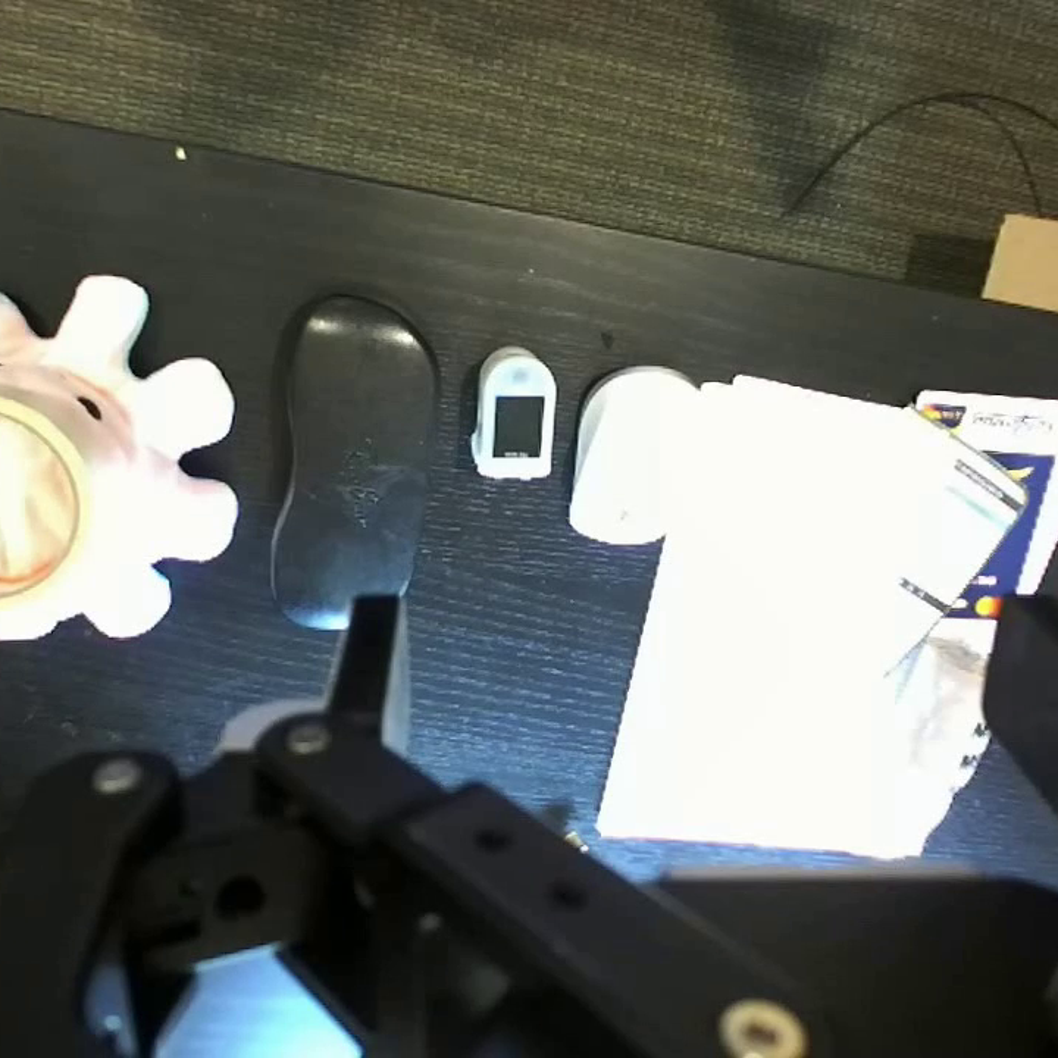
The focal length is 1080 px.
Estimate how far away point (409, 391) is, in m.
0.503
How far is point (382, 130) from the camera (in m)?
1.180
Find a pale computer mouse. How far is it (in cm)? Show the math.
Location: (642, 401)
Opposite edges: (609, 543), (648, 368)
Size in the image = sqrt((648 - 609)^2 + (543 - 368)^2) = 179 px
Actual size ≈ 9.7 cm
Distance = focal length * actual size / size in the image = 1080 * 9.7 / 179 = 58.5 cm
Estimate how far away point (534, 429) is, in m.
0.528
